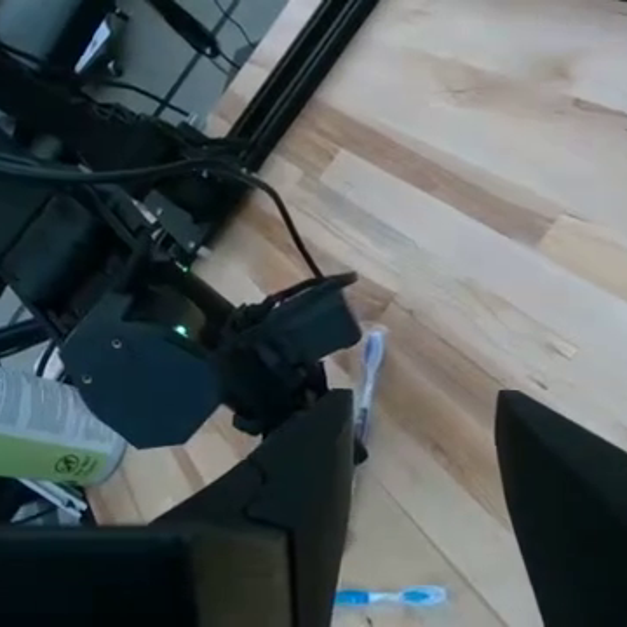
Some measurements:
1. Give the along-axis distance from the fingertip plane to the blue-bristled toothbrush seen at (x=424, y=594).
Approx. 0.200 m.
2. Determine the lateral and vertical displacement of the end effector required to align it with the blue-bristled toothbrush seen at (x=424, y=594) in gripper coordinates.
0.026 m to the right, 0.261 m down.
